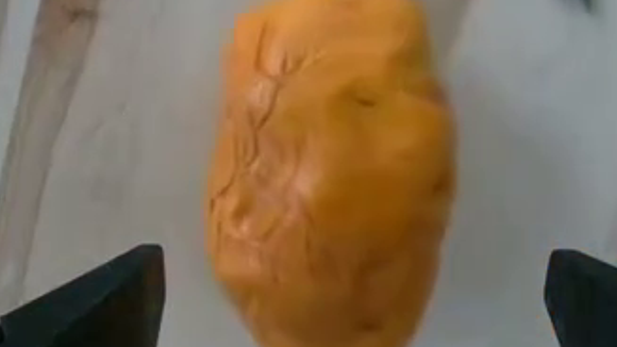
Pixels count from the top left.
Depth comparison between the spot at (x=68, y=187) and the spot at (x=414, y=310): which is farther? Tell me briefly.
The spot at (x=68, y=187).

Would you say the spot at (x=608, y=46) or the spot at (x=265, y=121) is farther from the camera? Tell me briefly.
The spot at (x=608, y=46) is further.

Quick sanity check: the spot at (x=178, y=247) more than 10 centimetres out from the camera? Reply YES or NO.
YES

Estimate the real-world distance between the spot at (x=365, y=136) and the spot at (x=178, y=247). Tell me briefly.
7.6 centimetres or so.

